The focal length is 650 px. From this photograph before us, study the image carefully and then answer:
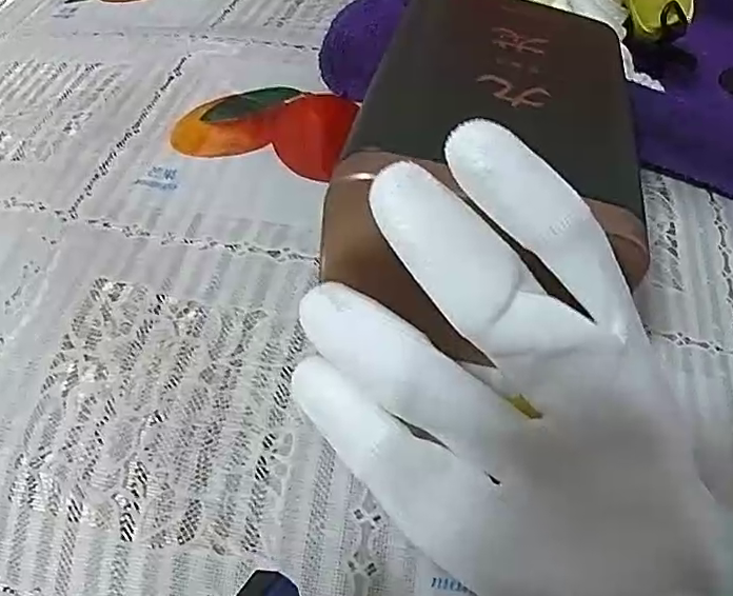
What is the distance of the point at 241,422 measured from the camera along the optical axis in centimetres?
17.0

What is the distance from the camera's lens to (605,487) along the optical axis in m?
0.135

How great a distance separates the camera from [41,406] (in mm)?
168

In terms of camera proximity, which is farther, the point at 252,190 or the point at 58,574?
the point at 252,190

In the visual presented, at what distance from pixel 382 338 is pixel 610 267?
54mm

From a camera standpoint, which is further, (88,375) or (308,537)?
(88,375)

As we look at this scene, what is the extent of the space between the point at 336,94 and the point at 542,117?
0.120 metres

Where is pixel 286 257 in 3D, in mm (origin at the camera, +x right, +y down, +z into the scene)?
(-26, -13, 208)

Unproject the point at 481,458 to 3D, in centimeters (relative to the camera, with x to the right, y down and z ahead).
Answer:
(2.6, 3.7, 14.5)

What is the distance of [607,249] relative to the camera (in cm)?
13.3

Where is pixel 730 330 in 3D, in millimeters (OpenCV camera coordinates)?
(131, 9, 208)

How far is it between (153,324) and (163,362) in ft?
0.046

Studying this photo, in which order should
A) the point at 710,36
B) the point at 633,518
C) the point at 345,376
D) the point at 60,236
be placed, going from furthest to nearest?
the point at 710,36
the point at 60,236
the point at 345,376
the point at 633,518

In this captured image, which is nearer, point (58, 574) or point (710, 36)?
point (58, 574)

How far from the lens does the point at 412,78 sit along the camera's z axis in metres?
0.171

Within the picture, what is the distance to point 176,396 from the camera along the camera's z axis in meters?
0.173

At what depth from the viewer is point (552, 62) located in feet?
0.608

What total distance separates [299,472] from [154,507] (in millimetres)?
40

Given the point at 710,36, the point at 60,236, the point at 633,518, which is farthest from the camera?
the point at 710,36

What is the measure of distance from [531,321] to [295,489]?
0.074 metres

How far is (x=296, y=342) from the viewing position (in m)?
0.188

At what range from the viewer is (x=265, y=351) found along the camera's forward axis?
0.608ft

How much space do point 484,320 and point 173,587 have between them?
0.097 m
